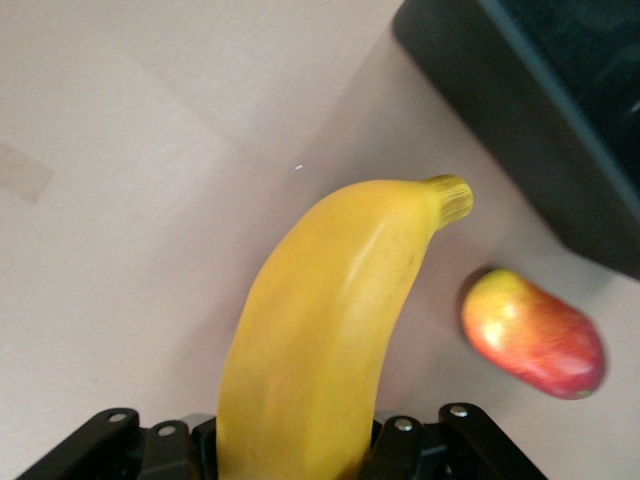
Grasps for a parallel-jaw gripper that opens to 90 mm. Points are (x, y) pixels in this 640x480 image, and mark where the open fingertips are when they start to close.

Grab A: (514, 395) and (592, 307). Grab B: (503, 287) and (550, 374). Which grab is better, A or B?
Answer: A

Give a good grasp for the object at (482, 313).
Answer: [[494, 380], [560, 281]]

